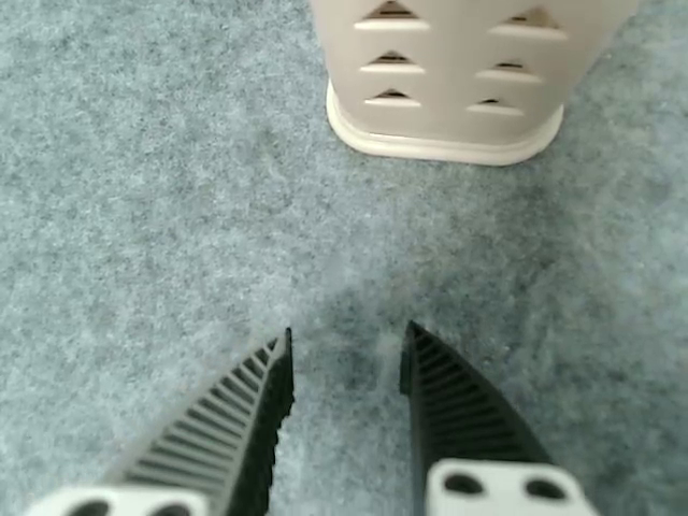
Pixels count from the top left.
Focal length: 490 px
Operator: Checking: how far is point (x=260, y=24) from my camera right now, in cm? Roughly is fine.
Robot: 12 cm.
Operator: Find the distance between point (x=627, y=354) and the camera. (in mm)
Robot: Point (x=627, y=354) sits about 108 mm away.
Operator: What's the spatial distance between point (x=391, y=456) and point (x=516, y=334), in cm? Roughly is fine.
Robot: Straight line: 4 cm.
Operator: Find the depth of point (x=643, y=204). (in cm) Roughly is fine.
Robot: I'd estimate 11 cm.
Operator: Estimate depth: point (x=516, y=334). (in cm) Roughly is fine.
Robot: Maybe 11 cm.
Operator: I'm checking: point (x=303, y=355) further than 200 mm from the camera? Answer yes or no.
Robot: No
